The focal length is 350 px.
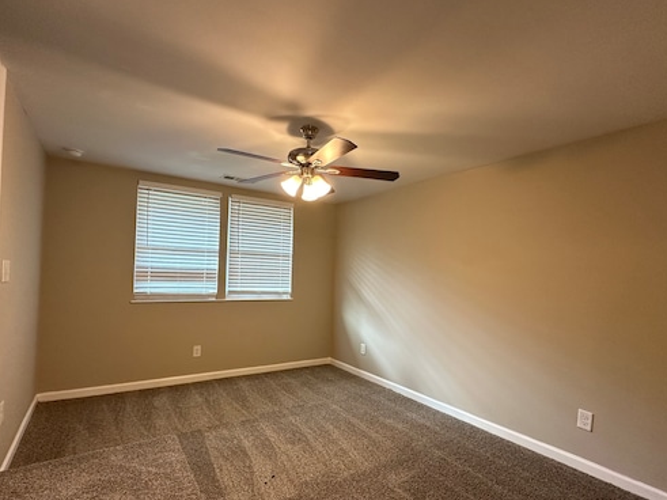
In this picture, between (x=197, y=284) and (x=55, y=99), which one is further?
(x=197, y=284)

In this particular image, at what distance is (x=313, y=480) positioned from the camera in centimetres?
212

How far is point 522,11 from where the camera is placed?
1382 millimetres

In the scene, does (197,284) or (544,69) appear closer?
(544,69)

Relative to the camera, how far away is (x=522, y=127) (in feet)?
7.76

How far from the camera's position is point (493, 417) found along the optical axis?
2914 mm

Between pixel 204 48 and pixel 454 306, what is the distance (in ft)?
9.15

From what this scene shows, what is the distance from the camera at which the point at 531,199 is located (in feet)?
9.24

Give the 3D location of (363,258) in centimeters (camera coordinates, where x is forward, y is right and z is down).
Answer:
(440, 36, 13)

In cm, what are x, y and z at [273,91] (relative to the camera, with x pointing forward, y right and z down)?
(199, -33, -86)

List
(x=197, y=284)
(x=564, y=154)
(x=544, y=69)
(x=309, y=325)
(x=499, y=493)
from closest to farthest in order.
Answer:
(x=544, y=69) < (x=499, y=493) < (x=564, y=154) < (x=197, y=284) < (x=309, y=325)

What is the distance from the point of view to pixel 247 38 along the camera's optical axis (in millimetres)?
1573

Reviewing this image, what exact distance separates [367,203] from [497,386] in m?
2.46

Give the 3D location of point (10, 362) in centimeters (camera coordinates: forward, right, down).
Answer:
(211, -200, 70)

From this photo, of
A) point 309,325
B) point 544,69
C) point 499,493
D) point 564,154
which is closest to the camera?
point 544,69

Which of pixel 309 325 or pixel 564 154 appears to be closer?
pixel 564 154

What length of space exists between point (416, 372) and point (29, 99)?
12.3ft

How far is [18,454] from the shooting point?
2246 mm

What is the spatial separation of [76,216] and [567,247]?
416 centimetres

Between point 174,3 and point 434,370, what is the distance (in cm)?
334

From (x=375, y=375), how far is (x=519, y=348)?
1770 millimetres

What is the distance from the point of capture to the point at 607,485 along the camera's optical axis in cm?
222

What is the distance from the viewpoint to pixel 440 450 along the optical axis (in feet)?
8.39
